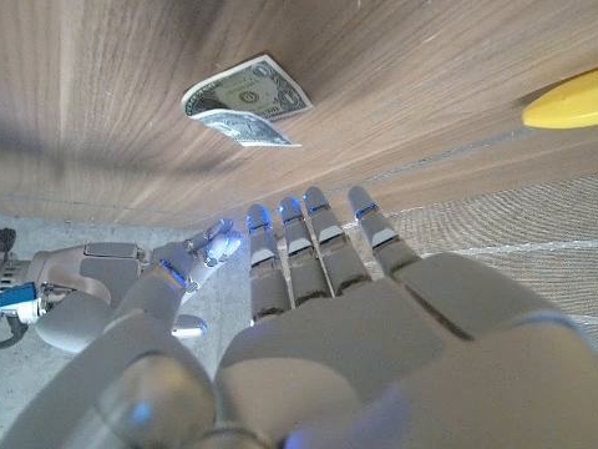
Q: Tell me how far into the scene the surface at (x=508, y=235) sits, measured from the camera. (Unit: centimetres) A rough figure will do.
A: 52 cm.
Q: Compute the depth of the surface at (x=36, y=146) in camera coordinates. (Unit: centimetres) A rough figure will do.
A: 30 cm.
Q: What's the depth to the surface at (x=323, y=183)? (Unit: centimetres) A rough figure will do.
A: 44 cm.
